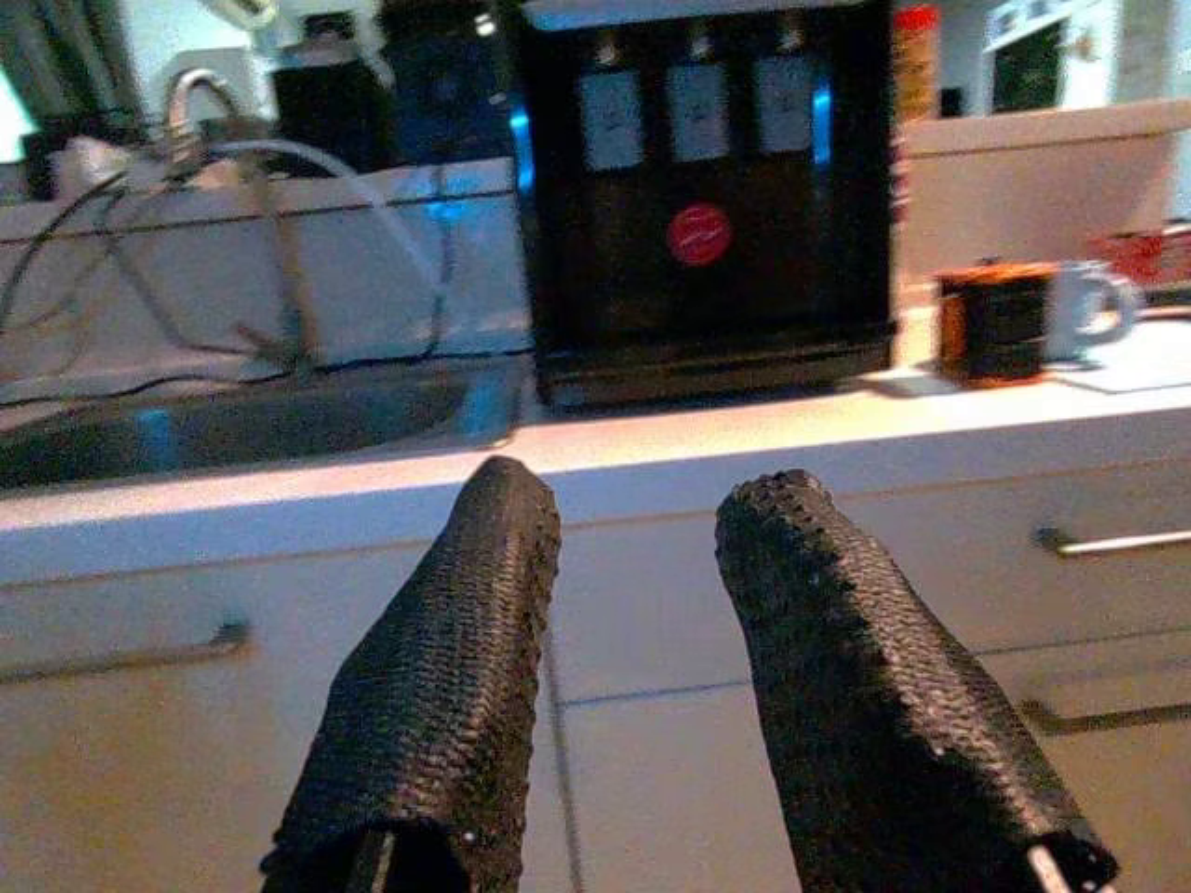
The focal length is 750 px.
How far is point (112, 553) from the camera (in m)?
0.417
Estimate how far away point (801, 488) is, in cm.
9.3
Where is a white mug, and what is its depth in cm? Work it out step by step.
Position in the image: (1085, 287)
Edges: (1094, 261), (1094, 345)
Size in pixels = 345 − 261 = 84 px
Actual size ≈ 6.3 cm
Depth = focal length × actual size / size in pixels = 750 × 6.3 / 84 = 56.2 cm
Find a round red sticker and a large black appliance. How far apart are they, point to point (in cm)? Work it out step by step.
Round red sticker: at (700, 227), depth ≈ 56.7 cm
Large black appliance: at (700, 140), depth ≈ 54.7 cm
Difference across the image ≈ 5.9 cm
Depth difference = 56.7 − 54.7 = 2.0 cm
Straight-line distance = √(difference across the image² + depth difference²) = √(5.9² + 2.0²) = 6.2 cm
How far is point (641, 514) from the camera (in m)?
0.434
